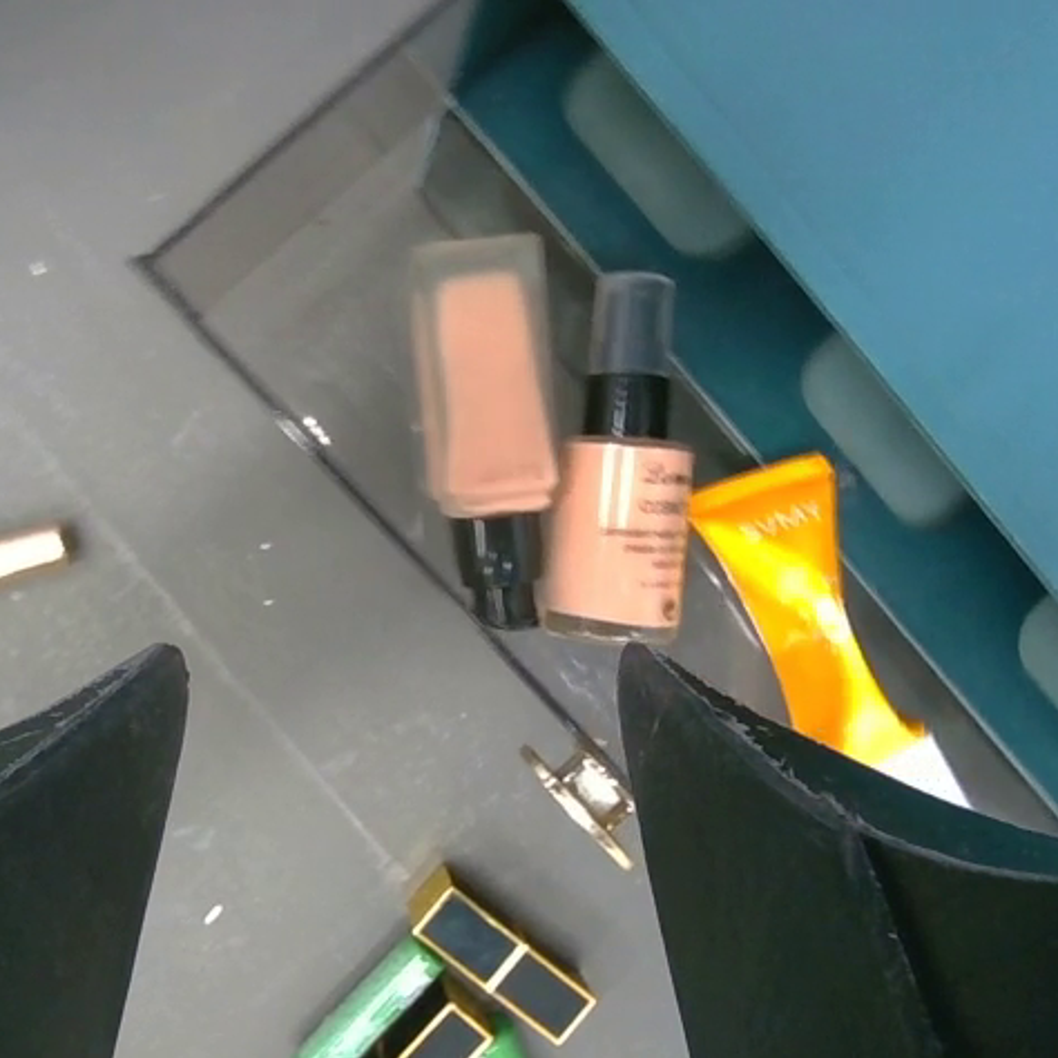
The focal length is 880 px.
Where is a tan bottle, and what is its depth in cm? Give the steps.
Location: (619, 514)
Edge pixels: (609, 640), (638, 273)
Apparent span = √((638 − 609)² + (640 − 273)²) = 368 px
True span ≈ 10.1 cm
Depth = focal length × true span ÷ apparent span = 880 × 10.1 ÷ 368 = 24.2 cm
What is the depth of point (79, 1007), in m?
0.099
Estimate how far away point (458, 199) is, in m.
0.332
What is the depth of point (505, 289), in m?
0.221
